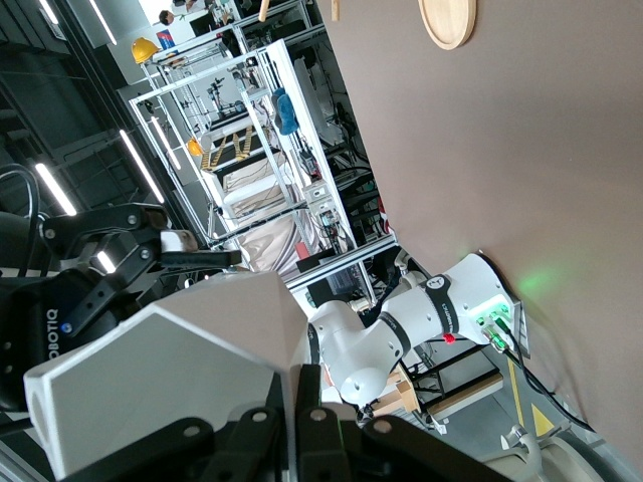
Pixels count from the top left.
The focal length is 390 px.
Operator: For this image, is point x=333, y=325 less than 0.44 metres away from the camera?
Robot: no
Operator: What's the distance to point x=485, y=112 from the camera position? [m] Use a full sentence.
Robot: The z-distance from the camera to point x=485, y=112 is 0.616 metres.
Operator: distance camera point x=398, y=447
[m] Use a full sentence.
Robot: From the lens, point x=398, y=447 is about 0.100 metres away.
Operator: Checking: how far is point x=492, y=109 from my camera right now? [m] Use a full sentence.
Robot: The distance between the lens and point x=492, y=109 is 0.595 metres.
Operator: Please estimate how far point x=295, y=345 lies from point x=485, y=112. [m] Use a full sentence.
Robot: Between point x=295, y=345 and point x=485, y=112, the distance is 0.590 metres.
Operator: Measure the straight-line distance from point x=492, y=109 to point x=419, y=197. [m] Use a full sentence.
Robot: Point x=492, y=109 and point x=419, y=197 sit about 0.498 metres from each other.
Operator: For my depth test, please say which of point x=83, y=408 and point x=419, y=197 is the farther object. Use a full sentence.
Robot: When point x=83, y=408 and point x=419, y=197 are compared by camera distance, the farther is point x=419, y=197.
